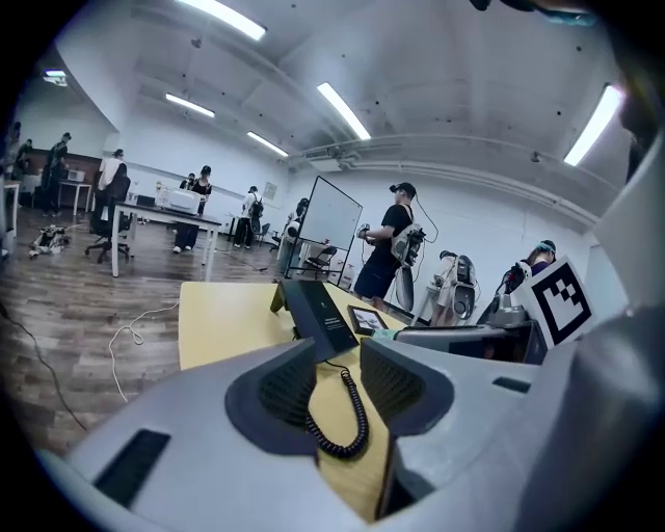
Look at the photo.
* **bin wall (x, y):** no bin wall in view
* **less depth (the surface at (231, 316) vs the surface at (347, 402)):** the surface at (347, 402)
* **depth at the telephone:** 31.4 cm
